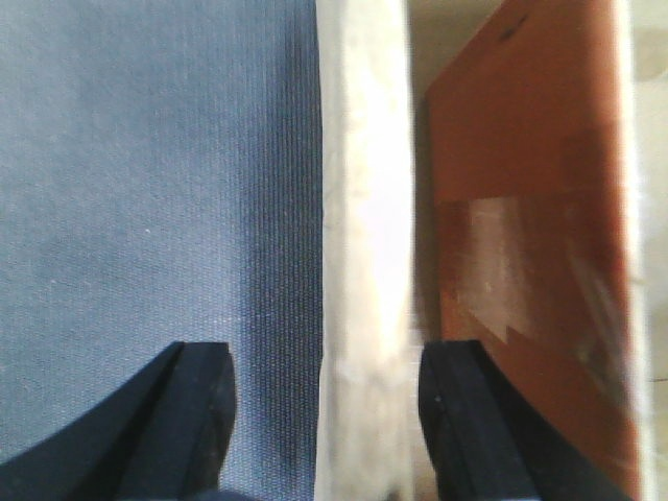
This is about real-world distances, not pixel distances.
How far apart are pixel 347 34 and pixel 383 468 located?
7.5 centimetres

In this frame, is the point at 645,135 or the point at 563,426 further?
the point at 645,135

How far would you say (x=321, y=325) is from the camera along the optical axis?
23.8 cm

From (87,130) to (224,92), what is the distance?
0.216 feet

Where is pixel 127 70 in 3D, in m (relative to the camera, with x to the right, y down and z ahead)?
(-0.089, -0.072, 0.239)

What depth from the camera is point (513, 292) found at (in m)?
0.14

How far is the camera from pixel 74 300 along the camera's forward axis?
238mm

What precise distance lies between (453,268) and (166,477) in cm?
14.7

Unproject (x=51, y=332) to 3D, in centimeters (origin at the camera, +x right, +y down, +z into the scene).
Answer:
(-12.3, 4.8, 23.8)

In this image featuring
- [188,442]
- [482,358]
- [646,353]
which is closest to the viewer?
[188,442]

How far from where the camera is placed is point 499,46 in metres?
0.14

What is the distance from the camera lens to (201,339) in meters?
0.24

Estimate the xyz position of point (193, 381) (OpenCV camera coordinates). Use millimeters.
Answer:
(-23, 28, 95)

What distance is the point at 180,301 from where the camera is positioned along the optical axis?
0.777ft

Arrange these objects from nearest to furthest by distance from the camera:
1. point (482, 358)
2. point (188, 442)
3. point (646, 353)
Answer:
1. point (188, 442)
2. point (482, 358)
3. point (646, 353)

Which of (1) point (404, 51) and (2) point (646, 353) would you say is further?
(2) point (646, 353)

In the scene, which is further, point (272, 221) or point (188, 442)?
point (272, 221)

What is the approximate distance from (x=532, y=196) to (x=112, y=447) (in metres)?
0.10

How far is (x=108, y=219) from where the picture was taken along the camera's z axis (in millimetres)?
238

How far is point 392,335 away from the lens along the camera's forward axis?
8.6cm

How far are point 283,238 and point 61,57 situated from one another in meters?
0.13

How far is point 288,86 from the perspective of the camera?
0.797 feet

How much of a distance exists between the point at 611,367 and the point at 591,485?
0.04 metres
